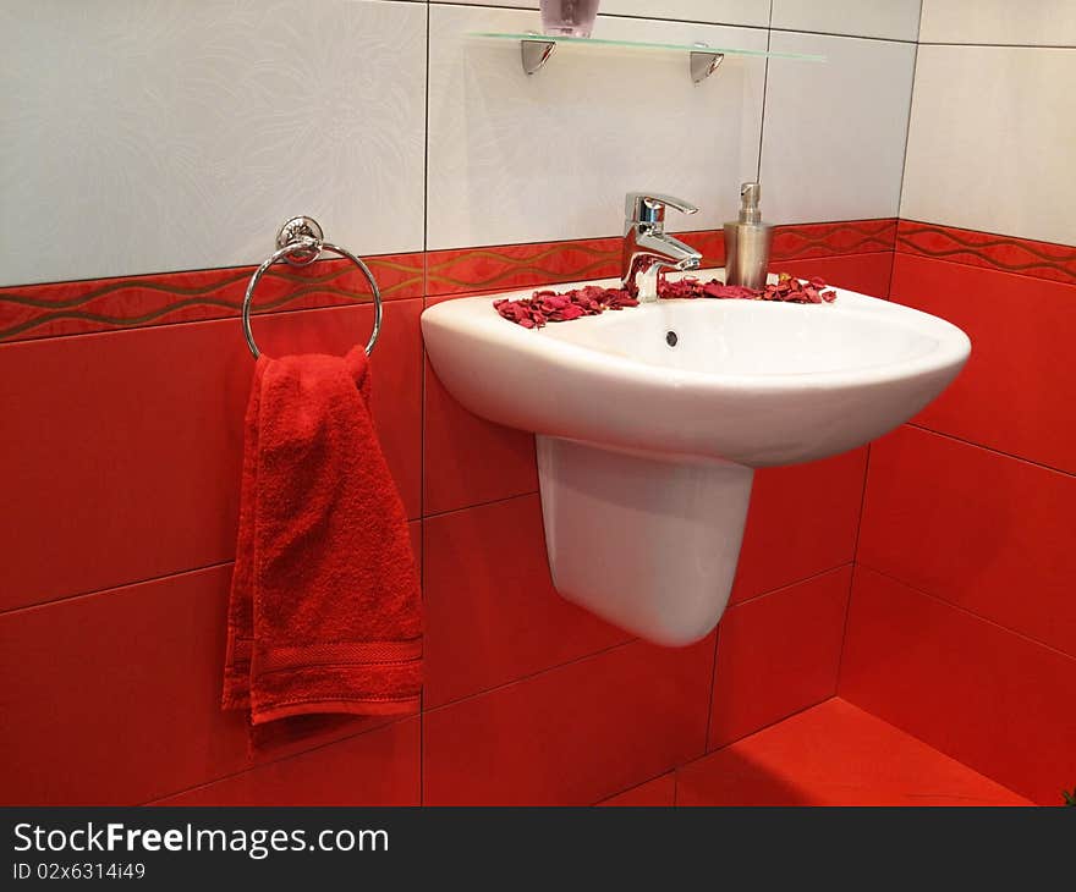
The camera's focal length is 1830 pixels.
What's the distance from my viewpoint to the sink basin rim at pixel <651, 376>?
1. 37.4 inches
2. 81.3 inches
2. 81.3 inches
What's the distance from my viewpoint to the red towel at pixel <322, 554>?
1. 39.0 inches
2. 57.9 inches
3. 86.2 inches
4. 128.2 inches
3. 86.2 inches
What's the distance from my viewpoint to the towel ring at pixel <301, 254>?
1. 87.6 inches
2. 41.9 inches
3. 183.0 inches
1. 87.6 inches
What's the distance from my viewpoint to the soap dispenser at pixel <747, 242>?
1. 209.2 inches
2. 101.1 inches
2. 101.1 inches
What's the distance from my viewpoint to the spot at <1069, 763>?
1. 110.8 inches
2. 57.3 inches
1. 110.8 inches
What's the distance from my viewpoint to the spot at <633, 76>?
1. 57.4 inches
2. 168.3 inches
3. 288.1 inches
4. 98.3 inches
4. 98.3 inches
